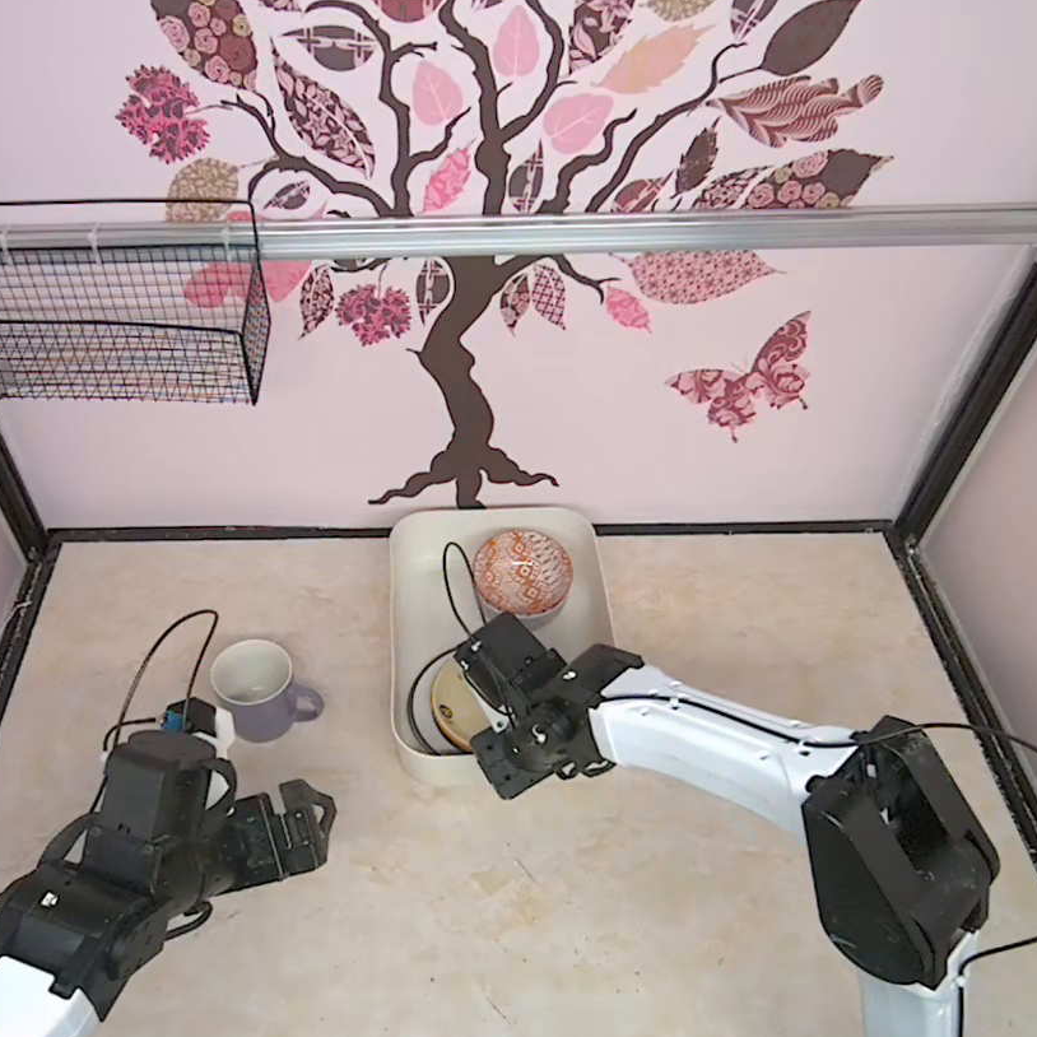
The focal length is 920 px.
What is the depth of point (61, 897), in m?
0.53
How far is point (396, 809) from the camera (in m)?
0.98
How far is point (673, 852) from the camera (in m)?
0.94
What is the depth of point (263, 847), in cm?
67.6
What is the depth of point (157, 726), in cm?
68.0
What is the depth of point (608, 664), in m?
0.69
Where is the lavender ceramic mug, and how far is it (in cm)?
(255, 683), 105.1 cm
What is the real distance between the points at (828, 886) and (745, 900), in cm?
42.0
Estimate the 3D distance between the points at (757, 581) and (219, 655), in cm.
68.0
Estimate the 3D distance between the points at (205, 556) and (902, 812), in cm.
90.3
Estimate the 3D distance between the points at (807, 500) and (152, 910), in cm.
106.7
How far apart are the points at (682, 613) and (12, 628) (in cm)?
85.9
